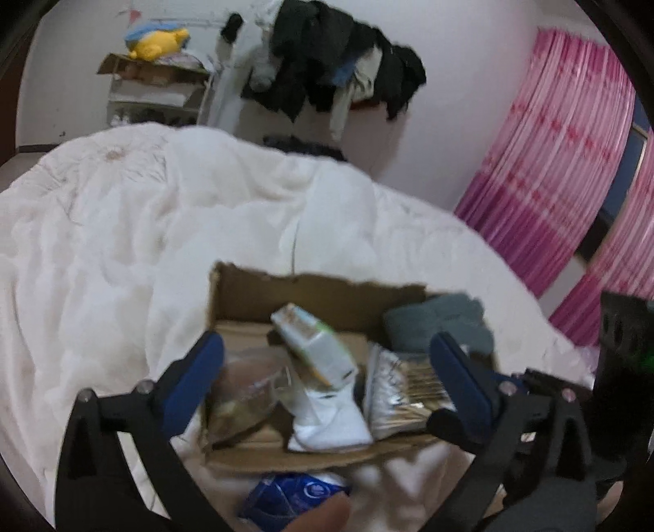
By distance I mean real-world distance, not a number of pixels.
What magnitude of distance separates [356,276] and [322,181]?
0.334 meters

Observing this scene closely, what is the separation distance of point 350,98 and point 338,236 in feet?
4.863

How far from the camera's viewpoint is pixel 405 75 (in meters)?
1.326

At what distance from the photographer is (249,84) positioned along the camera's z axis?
3.810ft

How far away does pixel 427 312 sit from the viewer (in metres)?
0.198

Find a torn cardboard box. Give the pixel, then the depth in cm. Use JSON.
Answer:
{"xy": [327, 290], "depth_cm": 19.1}

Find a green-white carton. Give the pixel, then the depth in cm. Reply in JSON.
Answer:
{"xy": [314, 343], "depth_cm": 14.2}

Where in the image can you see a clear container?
[249, 388]

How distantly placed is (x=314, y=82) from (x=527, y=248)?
7.259 feet

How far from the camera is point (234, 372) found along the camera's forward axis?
0.123m

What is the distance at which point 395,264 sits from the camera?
0.486 m

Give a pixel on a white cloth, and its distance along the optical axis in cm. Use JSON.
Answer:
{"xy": [331, 421], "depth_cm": 12.3}

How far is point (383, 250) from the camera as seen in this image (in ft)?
1.649

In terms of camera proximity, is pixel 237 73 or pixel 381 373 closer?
pixel 381 373

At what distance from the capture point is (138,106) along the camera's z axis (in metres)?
1.071

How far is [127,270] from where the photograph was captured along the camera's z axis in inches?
8.42

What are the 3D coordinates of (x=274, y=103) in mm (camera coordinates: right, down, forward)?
(-280, -900, 1174)

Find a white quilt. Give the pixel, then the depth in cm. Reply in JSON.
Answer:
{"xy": [163, 228], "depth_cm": 28.3}

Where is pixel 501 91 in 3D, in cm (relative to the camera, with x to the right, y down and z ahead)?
(182.2, -177.3, 161.1)

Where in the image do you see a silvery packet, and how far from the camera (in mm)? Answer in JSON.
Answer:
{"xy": [404, 393], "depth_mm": 147}

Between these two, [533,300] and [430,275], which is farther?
[533,300]

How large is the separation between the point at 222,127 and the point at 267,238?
5.843ft

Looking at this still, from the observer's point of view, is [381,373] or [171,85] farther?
[171,85]
